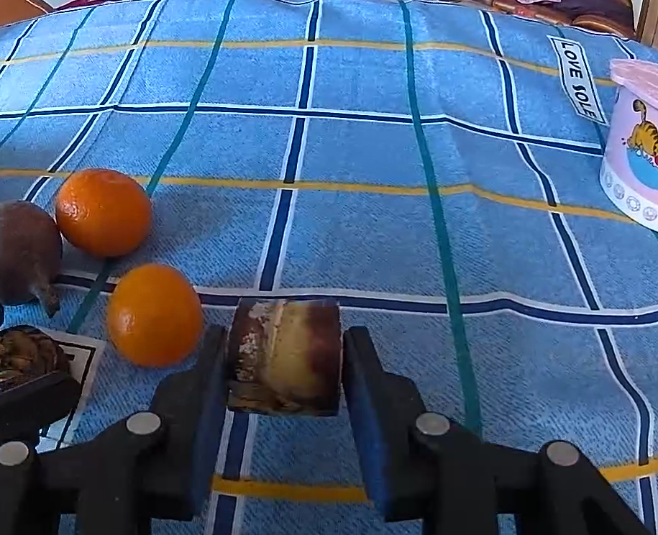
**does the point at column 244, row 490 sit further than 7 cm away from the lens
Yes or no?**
Yes

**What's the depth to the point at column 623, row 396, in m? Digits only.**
0.144

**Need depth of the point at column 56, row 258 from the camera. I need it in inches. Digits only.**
6.5

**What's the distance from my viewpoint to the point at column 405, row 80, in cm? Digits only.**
30.5

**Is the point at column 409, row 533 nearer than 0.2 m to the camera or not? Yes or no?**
Yes

